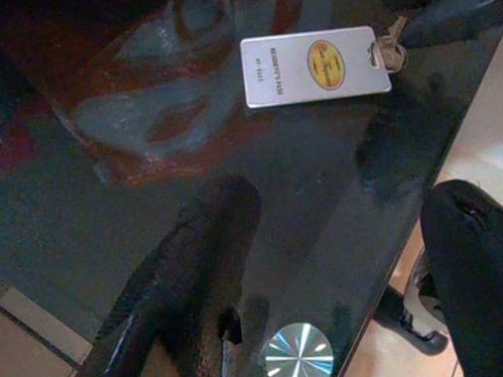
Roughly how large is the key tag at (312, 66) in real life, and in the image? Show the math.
Real size ≈ 10.0 cm
Edges: (243, 74), (403, 57)
Apparent size = √((403 − 243)² + (74 − 57)²) = 161 px
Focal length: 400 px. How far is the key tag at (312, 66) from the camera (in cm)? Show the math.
Distance from the camera = focal length × real size ÷ apparent size = 400 × 10.0 ÷ 161 = 24.8 cm
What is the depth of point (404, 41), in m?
0.21
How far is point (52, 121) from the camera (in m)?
0.23
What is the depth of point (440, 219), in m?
0.09
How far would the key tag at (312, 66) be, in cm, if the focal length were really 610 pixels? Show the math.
Distance from the camera = focal length × real size ÷ apparent size = 610 × 10.0 ÷ 161 = 37.9 cm
